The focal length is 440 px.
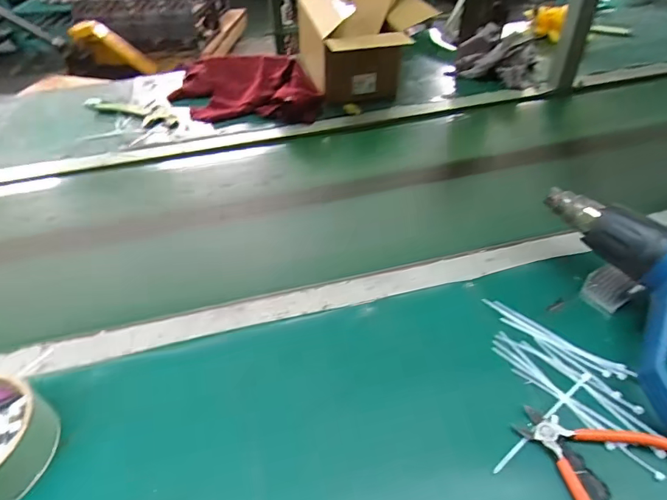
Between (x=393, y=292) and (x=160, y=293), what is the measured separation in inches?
19.70

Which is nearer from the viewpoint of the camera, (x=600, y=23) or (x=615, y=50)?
(x=615, y=50)

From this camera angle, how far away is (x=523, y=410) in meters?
0.428

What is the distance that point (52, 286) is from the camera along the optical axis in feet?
2.476

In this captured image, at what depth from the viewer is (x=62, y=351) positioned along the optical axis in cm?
50.9

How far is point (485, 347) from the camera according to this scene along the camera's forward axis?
1.588 ft

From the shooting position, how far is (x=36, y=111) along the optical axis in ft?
3.435

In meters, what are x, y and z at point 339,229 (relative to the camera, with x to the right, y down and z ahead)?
(0.011, -0.040, 0.845)

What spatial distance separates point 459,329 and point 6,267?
0.702 m

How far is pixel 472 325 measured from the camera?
0.507 metres

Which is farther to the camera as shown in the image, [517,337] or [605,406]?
[517,337]

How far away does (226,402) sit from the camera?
1.464 ft

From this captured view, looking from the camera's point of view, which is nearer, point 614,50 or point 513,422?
point 513,422

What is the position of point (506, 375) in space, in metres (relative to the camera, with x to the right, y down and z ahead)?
(0.179, 0.129, 0.458)

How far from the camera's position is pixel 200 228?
0.844m

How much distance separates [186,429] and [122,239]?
47.3cm

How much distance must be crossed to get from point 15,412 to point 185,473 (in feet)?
0.590

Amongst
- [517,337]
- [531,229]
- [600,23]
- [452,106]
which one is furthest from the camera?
[600,23]

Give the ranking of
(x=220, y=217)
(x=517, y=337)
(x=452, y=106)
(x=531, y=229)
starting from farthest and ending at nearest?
(x=452, y=106)
(x=220, y=217)
(x=531, y=229)
(x=517, y=337)

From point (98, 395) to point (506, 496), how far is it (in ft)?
1.327

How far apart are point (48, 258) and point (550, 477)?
778 millimetres

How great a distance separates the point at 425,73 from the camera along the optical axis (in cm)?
109.0

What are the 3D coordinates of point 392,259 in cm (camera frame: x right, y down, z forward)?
(10.7, 1.7, 80.9)
